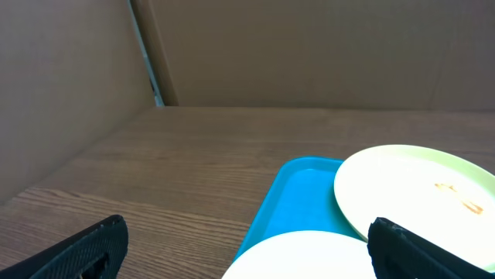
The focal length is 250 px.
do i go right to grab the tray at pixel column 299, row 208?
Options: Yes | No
Yes
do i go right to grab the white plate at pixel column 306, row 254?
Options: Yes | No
Yes
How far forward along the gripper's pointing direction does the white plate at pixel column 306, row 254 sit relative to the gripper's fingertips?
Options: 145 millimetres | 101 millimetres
101 millimetres
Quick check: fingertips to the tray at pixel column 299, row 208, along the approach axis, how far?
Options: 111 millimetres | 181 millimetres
181 millimetres
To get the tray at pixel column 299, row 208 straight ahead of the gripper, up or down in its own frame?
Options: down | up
down
